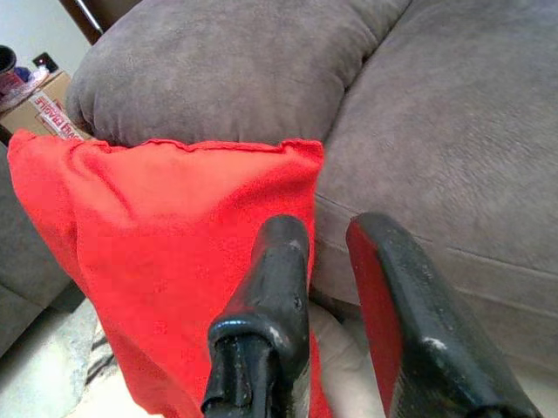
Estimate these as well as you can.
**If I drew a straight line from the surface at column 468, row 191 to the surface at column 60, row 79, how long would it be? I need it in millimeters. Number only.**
1055

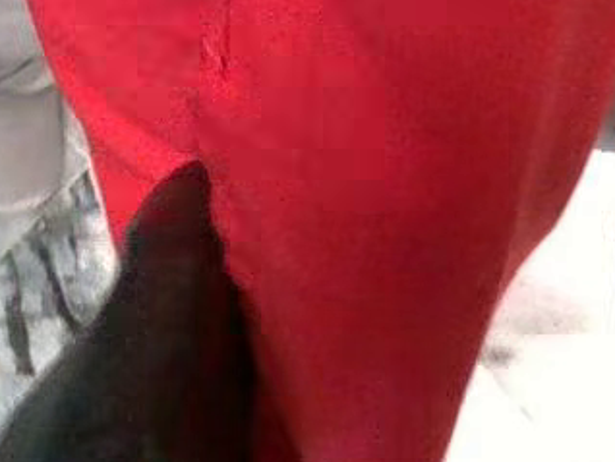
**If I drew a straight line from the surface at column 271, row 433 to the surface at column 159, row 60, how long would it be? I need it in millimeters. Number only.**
50

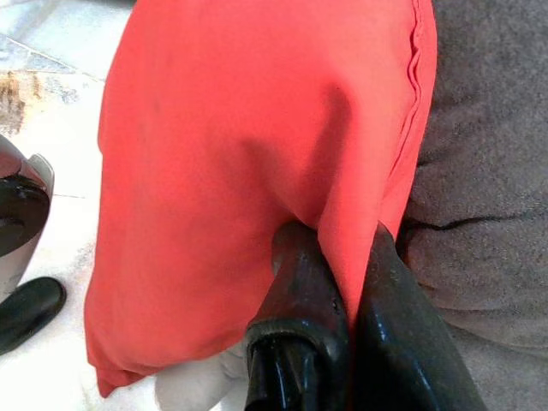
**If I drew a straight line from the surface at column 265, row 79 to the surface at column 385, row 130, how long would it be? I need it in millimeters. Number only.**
26

